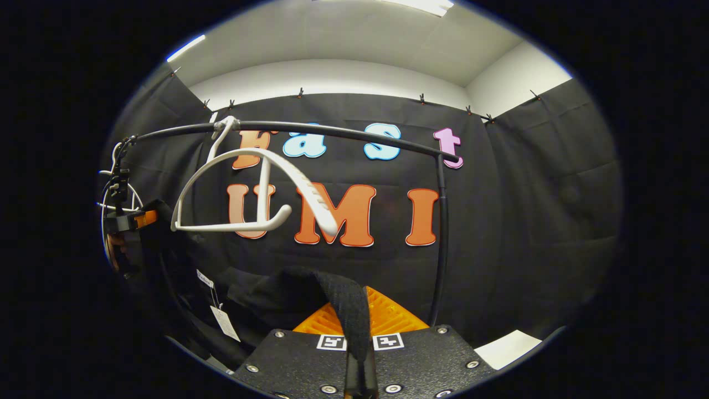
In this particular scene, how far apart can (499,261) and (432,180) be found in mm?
749

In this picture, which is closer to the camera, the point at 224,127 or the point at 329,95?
the point at 224,127

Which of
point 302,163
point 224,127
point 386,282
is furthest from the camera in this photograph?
point 302,163

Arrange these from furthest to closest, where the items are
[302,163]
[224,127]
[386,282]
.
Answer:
[302,163], [386,282], [224,127]

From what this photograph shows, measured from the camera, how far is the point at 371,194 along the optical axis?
33.10 inches

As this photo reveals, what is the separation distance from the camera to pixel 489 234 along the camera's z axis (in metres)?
0.824

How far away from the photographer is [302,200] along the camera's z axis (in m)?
0.825

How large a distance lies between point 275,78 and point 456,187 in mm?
2250

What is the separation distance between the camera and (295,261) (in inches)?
29.95

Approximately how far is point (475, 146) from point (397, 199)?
2.340ft

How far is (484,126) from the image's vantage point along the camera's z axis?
0.988 metres

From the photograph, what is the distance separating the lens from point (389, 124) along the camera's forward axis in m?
0.915

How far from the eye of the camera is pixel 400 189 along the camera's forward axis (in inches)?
33.58

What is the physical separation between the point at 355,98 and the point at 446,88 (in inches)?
82.42

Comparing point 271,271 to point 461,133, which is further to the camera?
point 461,133

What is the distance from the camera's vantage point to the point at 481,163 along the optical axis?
0.902 meters

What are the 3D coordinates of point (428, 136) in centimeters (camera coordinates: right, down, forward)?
(42.3, -44.8, 91.0)

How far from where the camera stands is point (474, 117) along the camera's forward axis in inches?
38.47

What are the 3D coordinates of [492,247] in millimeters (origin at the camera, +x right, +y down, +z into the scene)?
(824, 304, 810)

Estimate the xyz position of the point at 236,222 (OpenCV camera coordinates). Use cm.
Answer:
(-65.9, 11.8, 81.3)

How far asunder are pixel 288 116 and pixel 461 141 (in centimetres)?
109.4

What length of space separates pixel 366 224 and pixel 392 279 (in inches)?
12.82

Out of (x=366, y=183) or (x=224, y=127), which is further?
(x=366, y=183)
